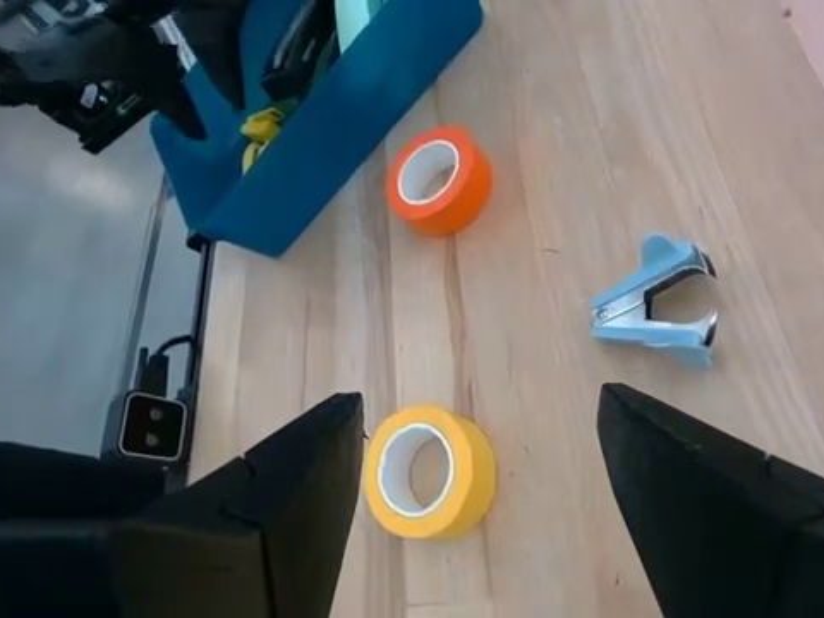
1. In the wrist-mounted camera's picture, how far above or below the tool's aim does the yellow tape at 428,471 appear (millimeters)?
Down by 120 mm
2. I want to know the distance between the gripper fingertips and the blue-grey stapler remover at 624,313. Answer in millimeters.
Around 152 mm
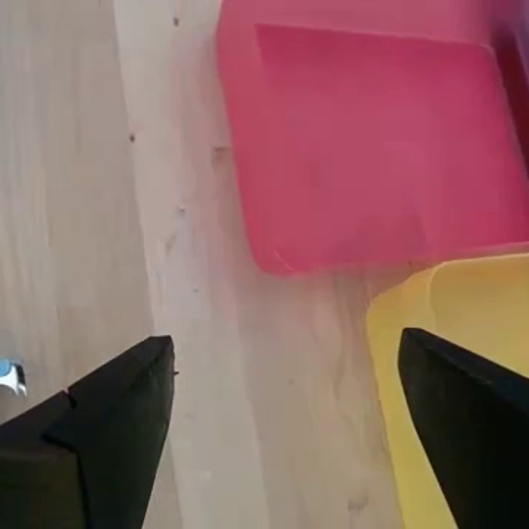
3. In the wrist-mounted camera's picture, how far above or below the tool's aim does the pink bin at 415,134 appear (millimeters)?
Up by 26 mm
